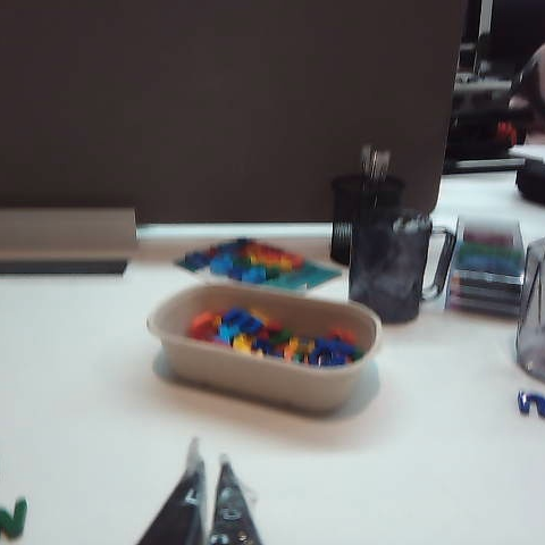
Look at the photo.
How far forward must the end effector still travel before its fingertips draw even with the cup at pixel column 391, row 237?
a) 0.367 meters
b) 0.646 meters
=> a
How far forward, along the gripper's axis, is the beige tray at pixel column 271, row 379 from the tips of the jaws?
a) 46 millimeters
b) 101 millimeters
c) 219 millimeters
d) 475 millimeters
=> c
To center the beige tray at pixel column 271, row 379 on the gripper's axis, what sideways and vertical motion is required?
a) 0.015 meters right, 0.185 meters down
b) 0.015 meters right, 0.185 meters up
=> a
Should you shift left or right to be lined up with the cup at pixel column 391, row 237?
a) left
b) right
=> b
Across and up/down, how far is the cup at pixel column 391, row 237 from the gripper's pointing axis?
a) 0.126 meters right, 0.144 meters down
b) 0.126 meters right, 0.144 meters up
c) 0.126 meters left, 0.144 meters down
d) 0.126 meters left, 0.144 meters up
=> a
